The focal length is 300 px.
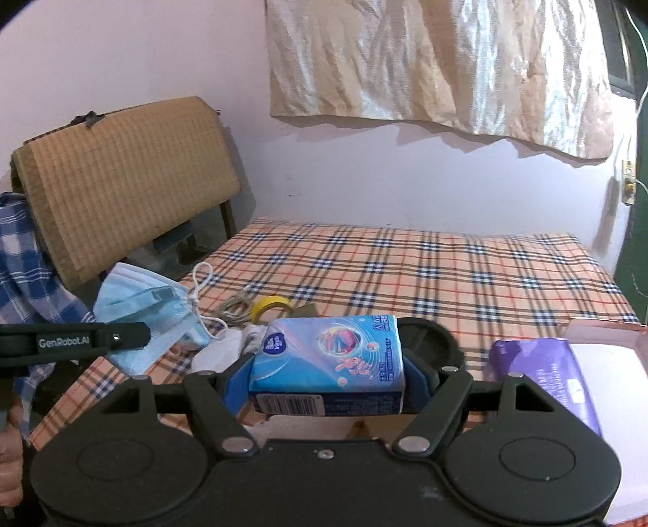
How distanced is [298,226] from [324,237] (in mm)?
113

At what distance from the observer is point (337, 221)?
1.222 meters

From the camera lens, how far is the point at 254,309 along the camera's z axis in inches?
15.66

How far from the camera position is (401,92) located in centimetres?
85.8

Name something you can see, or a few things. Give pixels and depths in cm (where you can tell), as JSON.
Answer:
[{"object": "blue tissue pack", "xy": [328, 361], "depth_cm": 12.2}, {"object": "pink-edged box", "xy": [608, 328]}]

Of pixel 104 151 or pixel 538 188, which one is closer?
pixel 104 151

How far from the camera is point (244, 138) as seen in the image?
3.808 feet

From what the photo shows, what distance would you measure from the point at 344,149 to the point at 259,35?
606 mm

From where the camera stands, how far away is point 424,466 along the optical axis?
1.95 inches

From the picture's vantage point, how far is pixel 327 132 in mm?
1038

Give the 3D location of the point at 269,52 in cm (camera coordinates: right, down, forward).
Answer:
(-21.0, -85.3, 85.9)

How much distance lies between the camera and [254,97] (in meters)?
1.038

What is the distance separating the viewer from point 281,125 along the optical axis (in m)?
1.079

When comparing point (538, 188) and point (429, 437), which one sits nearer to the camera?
point (429, 437)

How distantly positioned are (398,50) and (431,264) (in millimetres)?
776

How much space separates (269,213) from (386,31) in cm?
91.2

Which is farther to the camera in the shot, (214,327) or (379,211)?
(379,211)

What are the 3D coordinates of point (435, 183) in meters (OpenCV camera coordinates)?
(0.393, -0.366, 1.001)
